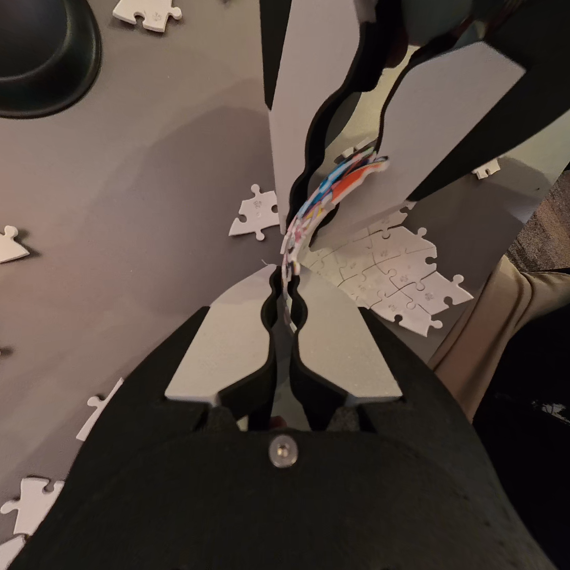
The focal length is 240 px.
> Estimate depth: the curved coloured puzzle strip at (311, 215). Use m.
Maybe 0.093 metres.
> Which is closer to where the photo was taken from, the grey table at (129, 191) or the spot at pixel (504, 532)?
Pretty sure it's the spot at pixel (504, 532).
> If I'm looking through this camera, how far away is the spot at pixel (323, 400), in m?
0.068 metres, roughly.
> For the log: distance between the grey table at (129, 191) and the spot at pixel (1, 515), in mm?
Straight line: 196 millimetres.
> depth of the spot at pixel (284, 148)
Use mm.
The camera is 101 millimetres from the spot at pixel (284, 148).
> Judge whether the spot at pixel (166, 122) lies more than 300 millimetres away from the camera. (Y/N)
N
